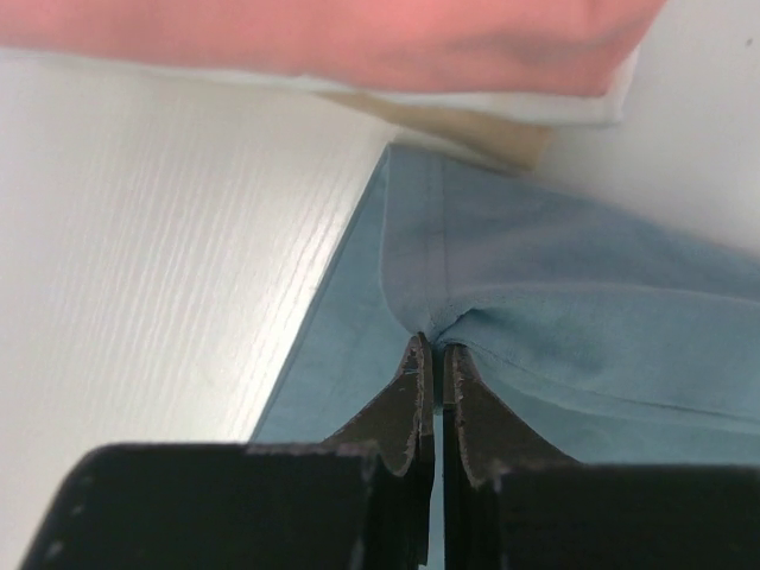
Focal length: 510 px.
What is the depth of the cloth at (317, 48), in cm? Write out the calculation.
Real size ≈ 19.1 cm
Edges: (26, 48), (634, 48)
Size in pixels = 634 - 26 = 608 px
Distance from the camera = focal length * real size / size in pixels = 510 * 19.1 / 608 = 16.0 cm
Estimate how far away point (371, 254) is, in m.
0.237
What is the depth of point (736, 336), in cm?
22.8
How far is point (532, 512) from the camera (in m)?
0.032
